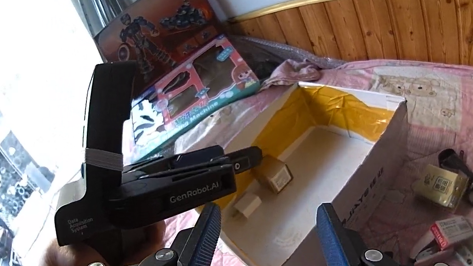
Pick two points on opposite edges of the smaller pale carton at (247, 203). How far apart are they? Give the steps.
True span ~ 4.5 cm
Endpoints: (239, 213), (256, 194)
Span in pixels = sqrt((256 - 239)**2 + (213 - 194)**2) = 25 px
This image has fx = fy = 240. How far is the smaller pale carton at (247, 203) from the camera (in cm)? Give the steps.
Distance = focal length * true span / span in pixels = 240 * 4.5 / 25 = 43.2 cm
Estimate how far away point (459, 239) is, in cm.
20.8
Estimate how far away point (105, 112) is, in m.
0.119
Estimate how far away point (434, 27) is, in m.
0.437
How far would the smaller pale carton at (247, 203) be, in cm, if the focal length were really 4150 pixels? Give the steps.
Distance = focal length * true span / span in pixels = 4150 * 4.5 / 25 = 747.0 cm
